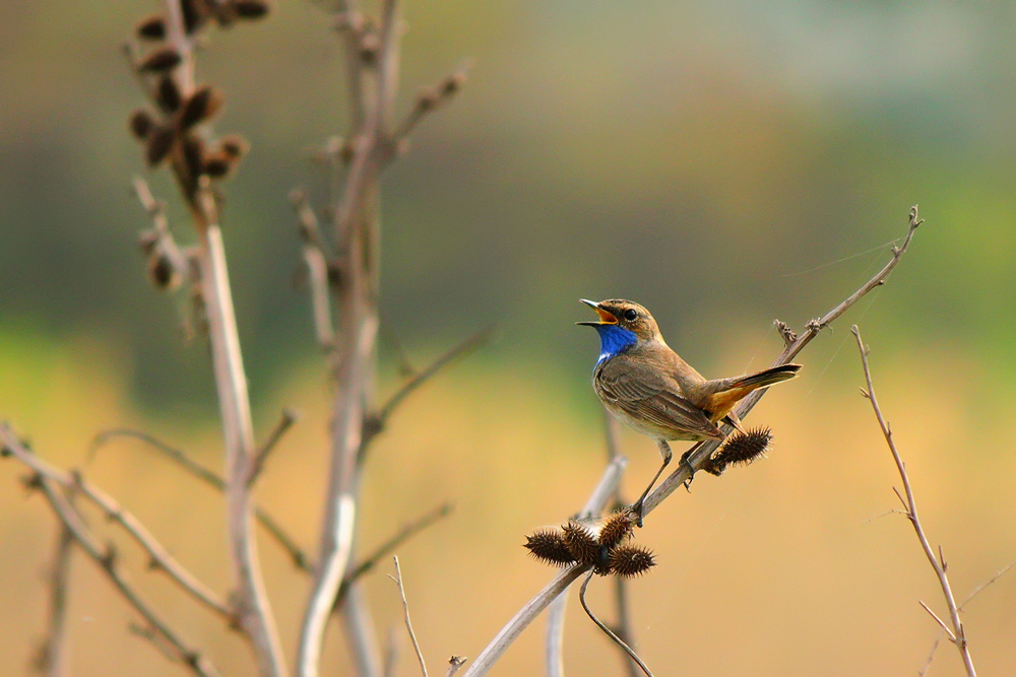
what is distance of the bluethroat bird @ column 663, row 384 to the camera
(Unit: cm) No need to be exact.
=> 71
